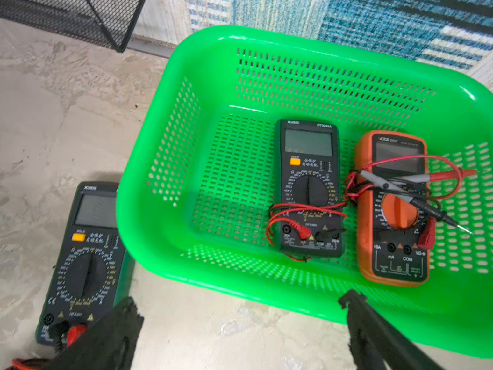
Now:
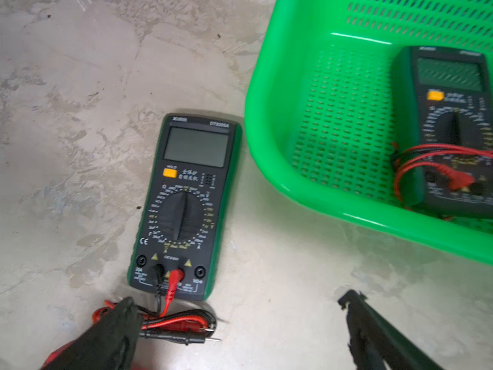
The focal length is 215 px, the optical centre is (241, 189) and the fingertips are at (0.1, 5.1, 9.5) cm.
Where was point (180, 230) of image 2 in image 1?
[85, 288]
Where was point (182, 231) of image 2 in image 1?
[87, 289]
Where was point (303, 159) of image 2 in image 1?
[202, 213]
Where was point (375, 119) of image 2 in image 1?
[261, 177]
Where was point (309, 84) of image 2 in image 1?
[209, 148]
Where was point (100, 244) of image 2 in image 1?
[16, 304]
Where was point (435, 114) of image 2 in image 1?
[294, 177]
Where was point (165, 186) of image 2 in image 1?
[73, 249]
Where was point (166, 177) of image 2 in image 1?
[74, 241]
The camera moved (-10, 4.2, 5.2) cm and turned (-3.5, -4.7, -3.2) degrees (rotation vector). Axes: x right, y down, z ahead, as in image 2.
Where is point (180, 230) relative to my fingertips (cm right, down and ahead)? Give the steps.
In image 1: (85, 288)
Lens distortion: small
Without the rotation = (85, 288) rotated by (3.5, 4.7, 3.2) degrees = (109, 260)
Disparity in x = 109 − 180 = -71 px
Pixels from centre = 109 − 241 = -132 px
Depth = (focal length × move right − pixels from centre × move ahead) / disparity = (215 × (-10) − (-132) × 5.2) / (-71) = (-2150 − (-686.4)) / (-71) = -1463.6 / (-71) = 20.6 cm
Right of the camera ≈ -5.8 cm
Down from the camera ≈ 3.7 cm
Offset = (right, down, depth) − fingertips = (-5.8, 3.7, 20.6) − (0.1, 5.1, 9.5) = (-5.9, -1.4, 11.1) cm
Between the fingers? no
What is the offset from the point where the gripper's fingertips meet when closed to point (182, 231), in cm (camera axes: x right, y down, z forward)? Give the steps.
In image 1: (87, 289)
Lens distortion: small
Without the rotation = (87, 289) rotated by (3.5, 4.7, 3.2) degrees = (111, 261)
Disparity in x = 111 − 182 = -71 px
Pixels from centre = 111 − 241 = -130 px
Depth = (focal length × move right − pixels from centre × move ahead) / disparity = (215 × (-10) − (-130) × 5.2) / (-71) = (-2150 − (-676)) / (-71) = -1474 / (-71) = 20.8 cm
Right of the camera ≈ -5.6 cm
Down from the camera ≈ 3.8 cm
Offset = (right, down, depth) − fingertips = (-5.6, 3.8, 20.8) − (0.1, 5.1, 9.5) = (-5.7, -1.3, 11.3) cm
Between the fingers? no
